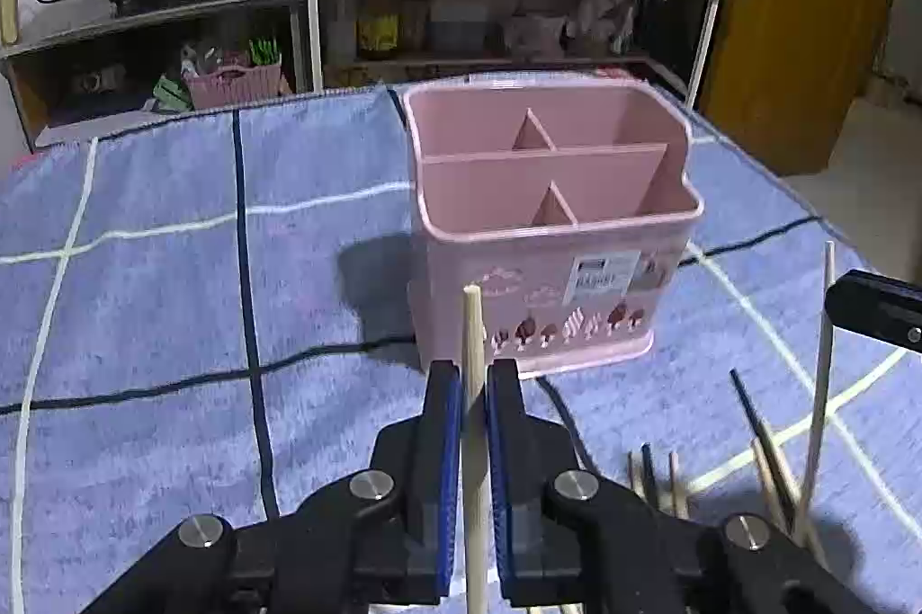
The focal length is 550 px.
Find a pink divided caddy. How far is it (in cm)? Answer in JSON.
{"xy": [550, 194], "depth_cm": 28.8}
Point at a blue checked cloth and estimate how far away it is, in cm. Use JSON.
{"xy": [85, 413], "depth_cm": 25.7}
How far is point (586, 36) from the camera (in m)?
1.567
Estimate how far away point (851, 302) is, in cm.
16.4
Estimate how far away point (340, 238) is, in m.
0.397
